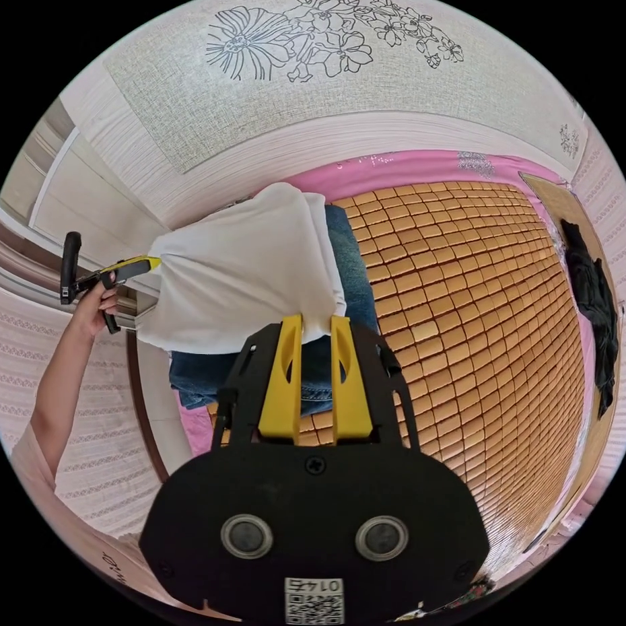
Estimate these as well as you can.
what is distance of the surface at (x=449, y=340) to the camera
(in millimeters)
About 188 mm.
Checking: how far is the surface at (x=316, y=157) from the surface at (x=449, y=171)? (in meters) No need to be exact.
About 0.25 m, straight-line.
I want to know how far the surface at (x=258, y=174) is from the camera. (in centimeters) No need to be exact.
About 25 cm.
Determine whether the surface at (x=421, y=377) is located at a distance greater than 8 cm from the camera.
yes
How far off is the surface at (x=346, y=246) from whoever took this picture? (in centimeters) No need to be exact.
About 18 cm.
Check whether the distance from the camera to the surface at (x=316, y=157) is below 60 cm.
yes
